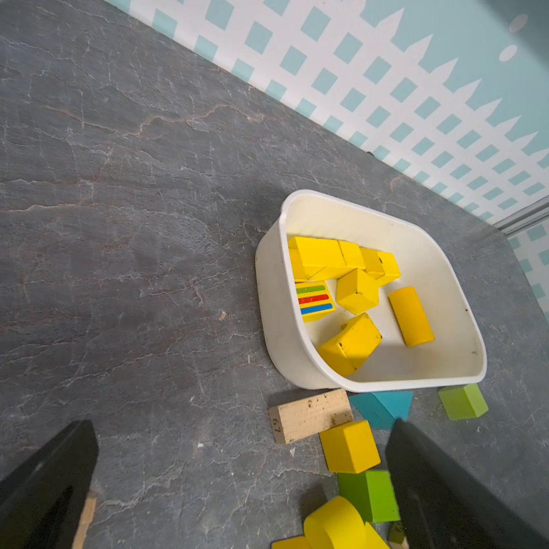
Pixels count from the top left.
Which side of the gripper, right or left, faces away from the small yellow block at 348,441 in the camera image? left
If this image were shown on a transparent display and viewed from its back, is the small yellow block at 348,441 to the right or left of the matte green brick at 464,403? right
